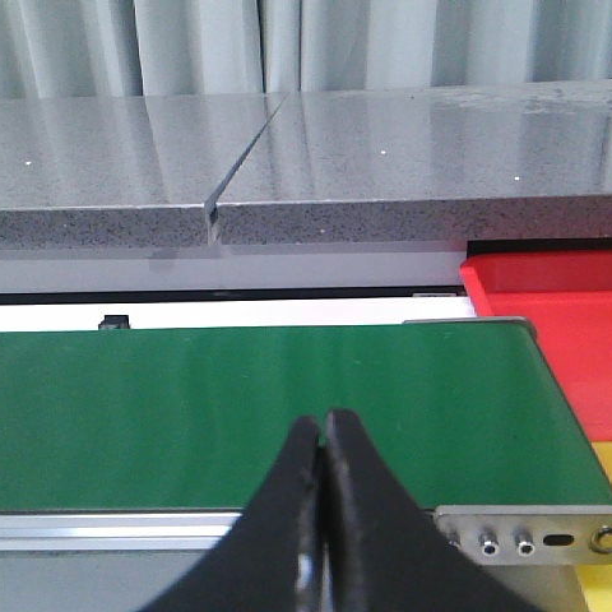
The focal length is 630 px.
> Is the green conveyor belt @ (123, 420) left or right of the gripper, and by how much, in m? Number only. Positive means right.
-0.102
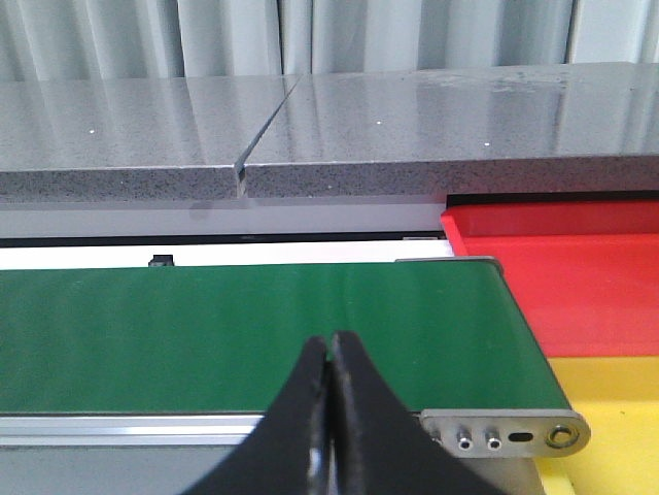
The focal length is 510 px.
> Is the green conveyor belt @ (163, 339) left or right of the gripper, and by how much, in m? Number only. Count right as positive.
-0.105
